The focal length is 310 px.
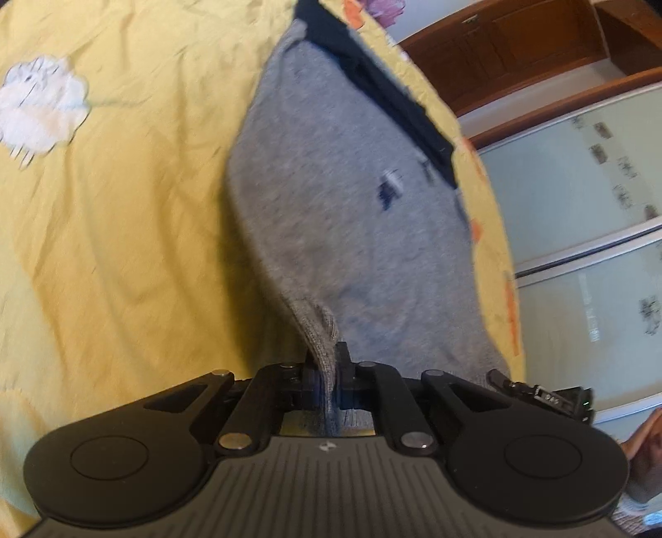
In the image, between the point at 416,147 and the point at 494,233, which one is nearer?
the point at 416,147

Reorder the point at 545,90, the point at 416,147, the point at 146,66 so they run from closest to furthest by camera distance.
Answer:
the point at 146,66 < the point at 416,147 < the point at 545,90

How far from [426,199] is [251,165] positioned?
25.9 cm

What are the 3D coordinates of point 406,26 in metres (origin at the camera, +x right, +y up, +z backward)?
(0.614, 1.911, -1.747)

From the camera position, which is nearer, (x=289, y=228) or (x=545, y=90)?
(x=289, y=228)

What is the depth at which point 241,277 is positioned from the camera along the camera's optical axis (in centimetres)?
14.8

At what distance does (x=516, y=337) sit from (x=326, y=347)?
2.309ft

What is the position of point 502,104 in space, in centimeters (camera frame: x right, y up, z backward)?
(157.8, 153.5, -214.5)

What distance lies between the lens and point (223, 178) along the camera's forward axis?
15.3 cm

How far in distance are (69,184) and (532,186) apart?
157.8cm

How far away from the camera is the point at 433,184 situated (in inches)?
15.80

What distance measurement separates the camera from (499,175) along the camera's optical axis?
1342 millimetres

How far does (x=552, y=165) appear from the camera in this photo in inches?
44.06

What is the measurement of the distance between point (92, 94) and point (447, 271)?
372mm

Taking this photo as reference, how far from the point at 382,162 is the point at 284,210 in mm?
164

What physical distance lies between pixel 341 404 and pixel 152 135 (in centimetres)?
14.7

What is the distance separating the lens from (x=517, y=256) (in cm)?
114.3

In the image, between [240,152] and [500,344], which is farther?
[500,344]

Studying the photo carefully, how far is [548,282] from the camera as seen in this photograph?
3.300 feet

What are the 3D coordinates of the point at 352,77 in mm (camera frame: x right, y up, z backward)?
(31, 234, -312)

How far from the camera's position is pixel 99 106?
0.337 ft

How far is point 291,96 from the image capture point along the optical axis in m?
0.218

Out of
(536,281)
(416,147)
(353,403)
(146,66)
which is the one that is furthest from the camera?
(536,281)
